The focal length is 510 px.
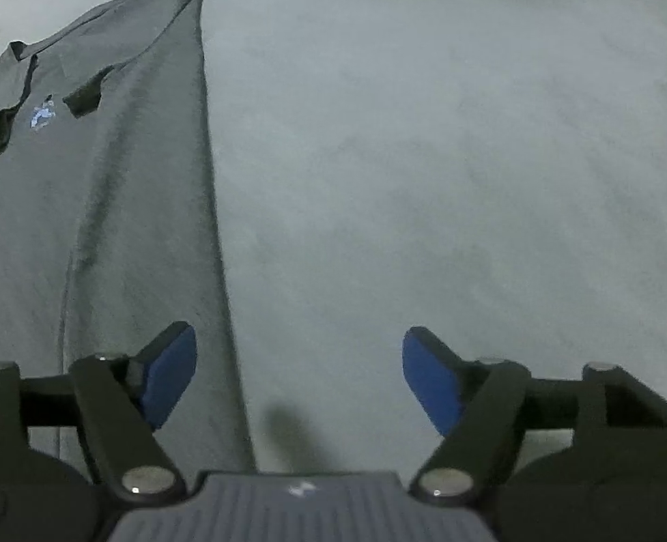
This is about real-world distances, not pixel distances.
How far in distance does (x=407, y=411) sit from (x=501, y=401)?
0.321 feet

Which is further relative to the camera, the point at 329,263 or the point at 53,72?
the point at 53,72

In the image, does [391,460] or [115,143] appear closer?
[391,460]

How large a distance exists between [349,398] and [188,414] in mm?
62

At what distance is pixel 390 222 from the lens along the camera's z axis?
0.216m

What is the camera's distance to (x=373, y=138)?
0.804 feet

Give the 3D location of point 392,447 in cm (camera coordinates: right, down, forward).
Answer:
(2.1, 6.2, 16.8)

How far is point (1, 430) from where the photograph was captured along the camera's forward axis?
6.4cm

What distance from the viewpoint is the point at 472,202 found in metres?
0.209

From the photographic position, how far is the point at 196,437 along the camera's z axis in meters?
0.181

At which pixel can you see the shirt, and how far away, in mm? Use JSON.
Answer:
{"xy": [68, 167], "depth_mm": 311}

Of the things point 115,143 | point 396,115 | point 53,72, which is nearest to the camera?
point 396,115

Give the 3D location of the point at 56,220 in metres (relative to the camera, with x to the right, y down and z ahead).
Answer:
(-0.174, -0.028, 0.284)

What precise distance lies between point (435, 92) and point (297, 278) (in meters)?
0.123

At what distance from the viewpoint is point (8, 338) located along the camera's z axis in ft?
0.796

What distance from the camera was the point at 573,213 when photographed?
0.628ft

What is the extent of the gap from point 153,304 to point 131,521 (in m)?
0.173

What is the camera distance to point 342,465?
0.170 metres
